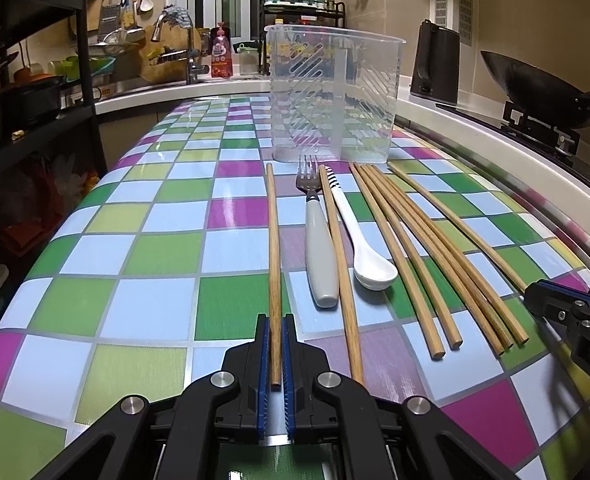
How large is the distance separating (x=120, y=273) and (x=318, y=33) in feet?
0.91

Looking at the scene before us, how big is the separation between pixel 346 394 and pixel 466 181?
0.32 meters

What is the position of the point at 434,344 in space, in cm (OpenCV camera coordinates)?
(6.6, 4.8, 11.9)

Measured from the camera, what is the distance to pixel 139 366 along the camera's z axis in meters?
0.10

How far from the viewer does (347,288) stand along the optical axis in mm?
149

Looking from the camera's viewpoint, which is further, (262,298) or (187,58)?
(187,58)

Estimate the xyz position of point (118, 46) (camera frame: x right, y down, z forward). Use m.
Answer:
(-0.731, -0.840, 0.852)

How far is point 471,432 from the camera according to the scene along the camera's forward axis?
0.08 m

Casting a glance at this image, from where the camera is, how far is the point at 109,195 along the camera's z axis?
23.1 centimetres

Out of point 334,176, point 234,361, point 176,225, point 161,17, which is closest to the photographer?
point 234,361

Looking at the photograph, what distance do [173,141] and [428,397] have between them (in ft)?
1.36

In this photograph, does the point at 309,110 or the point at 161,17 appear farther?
the point at 161,17

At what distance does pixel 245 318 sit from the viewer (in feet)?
0.44

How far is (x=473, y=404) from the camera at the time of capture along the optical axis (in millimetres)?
95

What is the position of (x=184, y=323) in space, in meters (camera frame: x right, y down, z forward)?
(-0.053, 0.040, 0.128)

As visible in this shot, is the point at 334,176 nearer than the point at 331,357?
No

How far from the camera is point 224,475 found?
73 millimetres

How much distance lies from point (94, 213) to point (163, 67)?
47.34 inches

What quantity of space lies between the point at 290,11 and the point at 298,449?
148.3 cm

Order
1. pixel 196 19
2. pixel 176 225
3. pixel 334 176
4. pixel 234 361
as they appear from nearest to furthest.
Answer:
pixel 234 361 → pixel 176 225 → pixel 334 176 → pixel 196 19

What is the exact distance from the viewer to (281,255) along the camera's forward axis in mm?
178

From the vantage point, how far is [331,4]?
3.442 ft

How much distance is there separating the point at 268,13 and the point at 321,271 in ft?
4.57
